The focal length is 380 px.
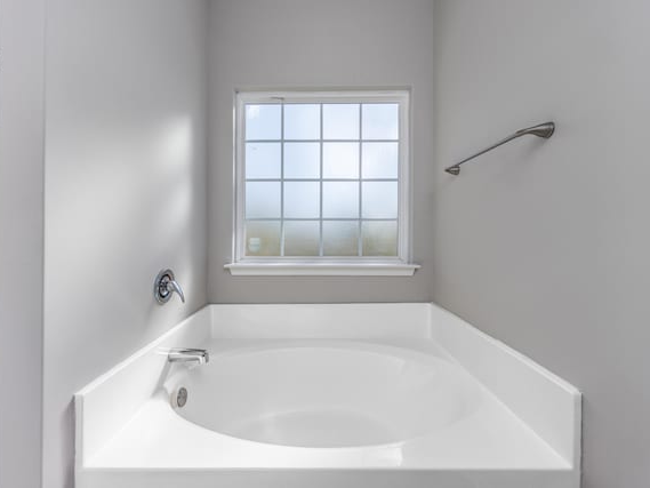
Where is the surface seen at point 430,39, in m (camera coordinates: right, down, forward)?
(0.54, -1.06, 1.96)

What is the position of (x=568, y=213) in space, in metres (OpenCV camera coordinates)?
(0.60, -0.08, 0.94)

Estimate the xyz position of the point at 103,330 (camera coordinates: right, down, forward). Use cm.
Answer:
(-60, 23, 100)

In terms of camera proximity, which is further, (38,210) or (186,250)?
(186,250)

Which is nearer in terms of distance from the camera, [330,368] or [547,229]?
[547,229]

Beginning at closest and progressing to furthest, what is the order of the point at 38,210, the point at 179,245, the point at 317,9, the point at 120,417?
the point at 38,210, the point at 120,417, the point at 179,245, the point at 317,9

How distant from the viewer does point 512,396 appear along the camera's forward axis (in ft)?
3.74

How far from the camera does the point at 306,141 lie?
2.10 meters

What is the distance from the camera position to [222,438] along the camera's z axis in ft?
3.25

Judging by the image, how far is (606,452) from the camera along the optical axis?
0.83 metres

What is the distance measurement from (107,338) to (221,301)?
0.97 m

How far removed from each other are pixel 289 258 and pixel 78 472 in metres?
1.36

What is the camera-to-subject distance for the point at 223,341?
1913 mm

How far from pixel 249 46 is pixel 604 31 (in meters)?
1.61

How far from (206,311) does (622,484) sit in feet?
5.40

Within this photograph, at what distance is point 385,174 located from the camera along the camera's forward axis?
2099 millimetres

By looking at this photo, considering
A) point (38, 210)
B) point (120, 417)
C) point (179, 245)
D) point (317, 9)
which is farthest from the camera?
point (317, 9)

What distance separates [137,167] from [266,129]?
3.39ft

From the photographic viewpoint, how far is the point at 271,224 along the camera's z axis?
6.88 ft

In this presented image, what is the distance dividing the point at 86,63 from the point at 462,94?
1.37 metres

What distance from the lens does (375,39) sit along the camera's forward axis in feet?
6.42

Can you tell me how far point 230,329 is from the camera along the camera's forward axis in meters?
1.96
